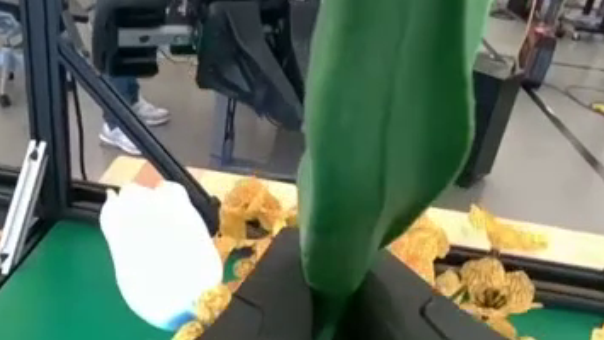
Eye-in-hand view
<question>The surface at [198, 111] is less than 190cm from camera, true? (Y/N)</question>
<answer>N</answer>
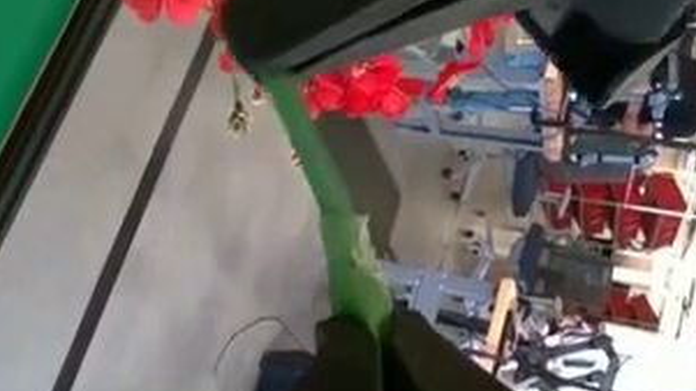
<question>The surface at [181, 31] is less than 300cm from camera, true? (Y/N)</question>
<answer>Y</answer>
